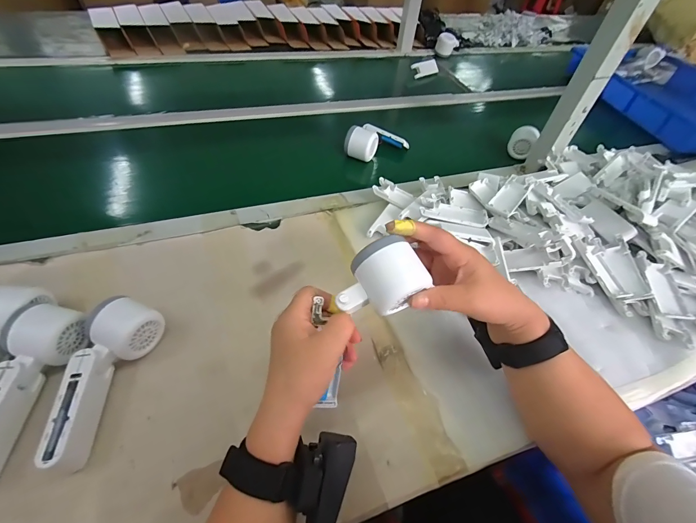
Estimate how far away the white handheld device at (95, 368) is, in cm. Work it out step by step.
Endpoints: (132, 298), (46, 469)
True size ≈ 20.0 cm
Size in pixels = sqrt((132 - 46)^2 + (469 - 298)^2) = 191 px
Focal length ≈ 330 px
Depth = focal length * true size / size in pixels = 330 * 20.0 / 191 = 34.6 cm
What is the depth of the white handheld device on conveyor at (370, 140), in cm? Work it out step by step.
Endpoints: (350, 127), (407, 149)
True size ≈ 12.6 cm
Size in pixels = sqrt((407 - 350)^2 + (149 - 127)^2) = 61 px
Depth = focal length * true size / size in pixels = 330 * 12.6 / 61 = 68.2 cm
